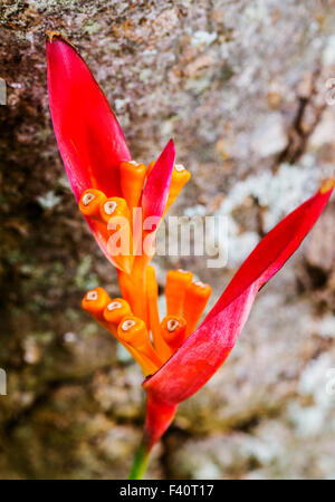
Planning a pinch grasp on the green stem seen at <140, 463>: how wide is it (inches)?
0.2

How wide must the gripper open to fit around the curved red petal seen at <83, 122> (inches)?
0.8

Now find how far the curved red petal seen at <83, 122> is from the green stem seen at <140, 463>. In inches, please.
4.7

